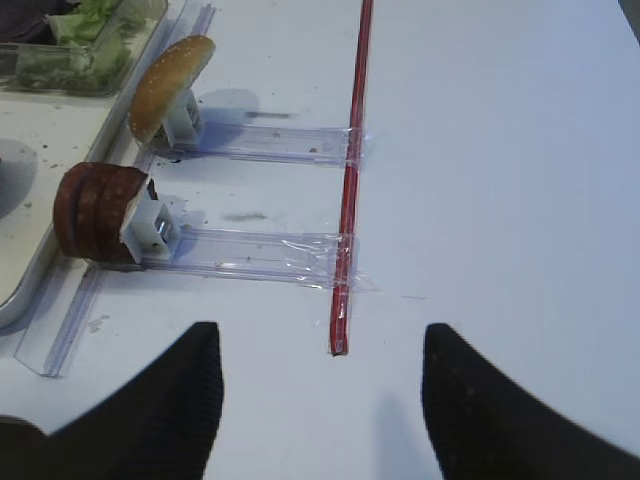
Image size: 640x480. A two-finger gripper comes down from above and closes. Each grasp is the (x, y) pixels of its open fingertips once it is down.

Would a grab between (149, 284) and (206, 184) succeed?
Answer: No

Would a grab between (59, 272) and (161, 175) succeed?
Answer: Yes

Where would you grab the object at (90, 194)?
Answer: [[42, 254], [176, 190]]

